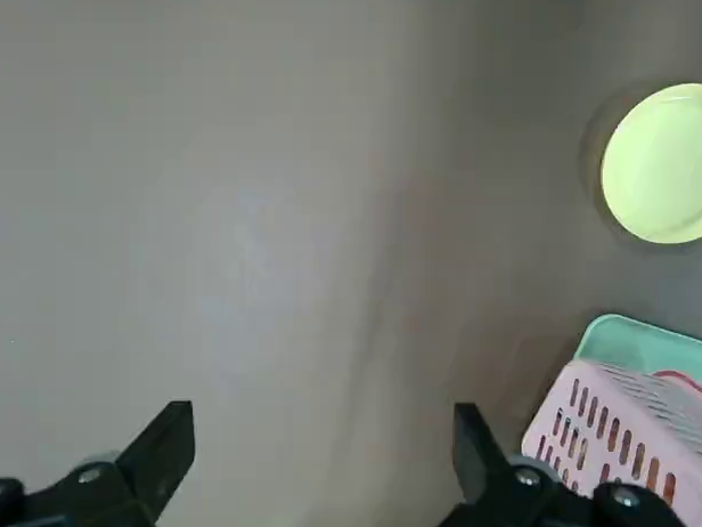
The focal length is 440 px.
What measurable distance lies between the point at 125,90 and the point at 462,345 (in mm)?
523

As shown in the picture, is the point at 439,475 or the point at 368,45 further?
the point at 439,475

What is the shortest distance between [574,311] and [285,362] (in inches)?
15.24

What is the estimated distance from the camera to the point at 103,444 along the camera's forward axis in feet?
2.010

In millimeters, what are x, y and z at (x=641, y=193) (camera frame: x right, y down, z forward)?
(360, -87, 545)

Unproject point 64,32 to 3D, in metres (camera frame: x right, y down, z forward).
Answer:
(-0.331, -0.267, 0.507)

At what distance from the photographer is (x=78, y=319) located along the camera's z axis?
1.887 ft

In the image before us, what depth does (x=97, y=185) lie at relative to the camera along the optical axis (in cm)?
54.1

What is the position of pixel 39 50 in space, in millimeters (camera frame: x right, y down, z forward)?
(-363, -248, 511)

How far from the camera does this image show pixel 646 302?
22.66 inches

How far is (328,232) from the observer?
1.820ft

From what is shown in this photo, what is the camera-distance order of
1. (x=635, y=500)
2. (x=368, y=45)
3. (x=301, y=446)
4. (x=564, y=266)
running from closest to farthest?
(x=635, y=500), (x=368, y=45), (x=564, y=266), (x=301, y=446)

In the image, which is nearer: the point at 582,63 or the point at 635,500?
the point at 635,500

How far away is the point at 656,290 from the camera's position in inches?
22.54

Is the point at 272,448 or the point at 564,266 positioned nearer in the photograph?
the point at 564,266

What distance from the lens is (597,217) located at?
0.554 metres

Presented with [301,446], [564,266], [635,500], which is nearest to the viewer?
[635,500]

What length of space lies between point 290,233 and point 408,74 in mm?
236

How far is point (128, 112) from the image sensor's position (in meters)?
0.525

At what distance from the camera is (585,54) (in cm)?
51.6

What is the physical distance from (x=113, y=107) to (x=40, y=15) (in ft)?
0.405

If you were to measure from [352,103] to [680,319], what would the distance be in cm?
51.2

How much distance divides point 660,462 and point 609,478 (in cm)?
6.6
